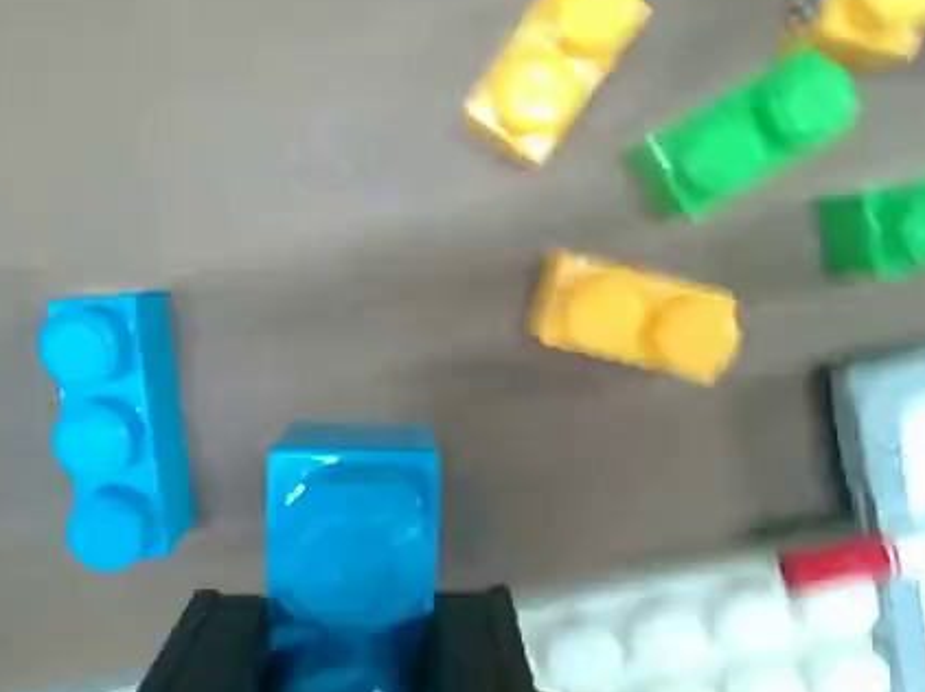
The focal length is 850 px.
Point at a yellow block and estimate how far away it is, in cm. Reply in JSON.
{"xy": [586, 14], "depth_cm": 25.9}
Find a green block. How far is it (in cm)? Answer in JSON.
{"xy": [702, 160], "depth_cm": 26.6}
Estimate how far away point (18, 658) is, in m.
0.348
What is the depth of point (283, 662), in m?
0.129
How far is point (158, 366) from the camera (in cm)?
31.2
